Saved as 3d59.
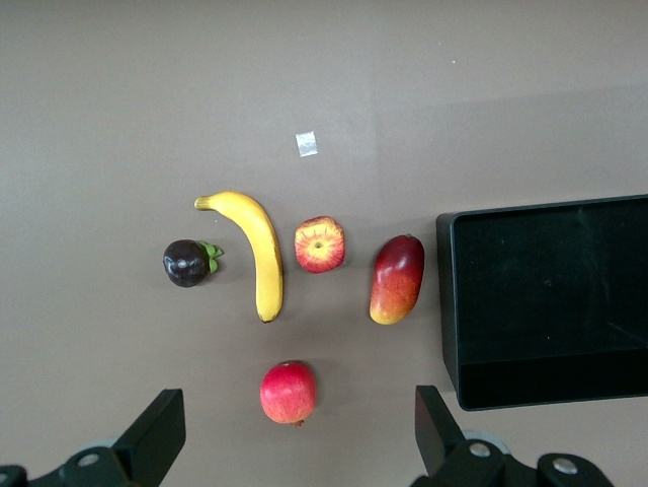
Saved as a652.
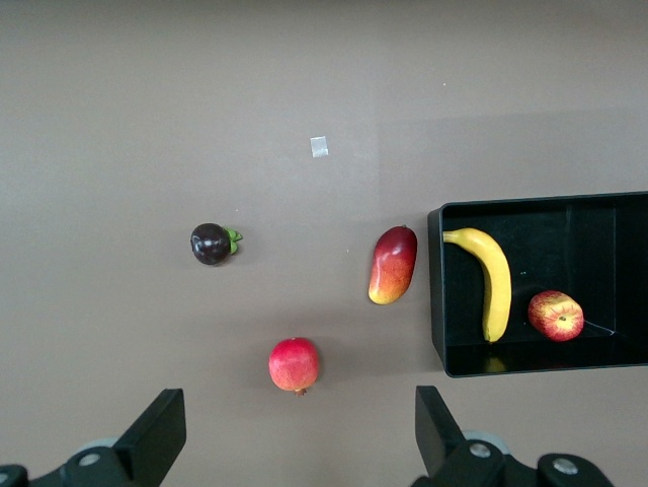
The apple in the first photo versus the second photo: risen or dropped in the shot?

risen

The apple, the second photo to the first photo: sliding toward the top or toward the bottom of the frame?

toward the top

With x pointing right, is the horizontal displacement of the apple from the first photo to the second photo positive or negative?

positive

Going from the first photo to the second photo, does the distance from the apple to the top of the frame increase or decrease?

increase

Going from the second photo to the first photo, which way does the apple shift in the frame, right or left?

left

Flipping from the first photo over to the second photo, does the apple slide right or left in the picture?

right

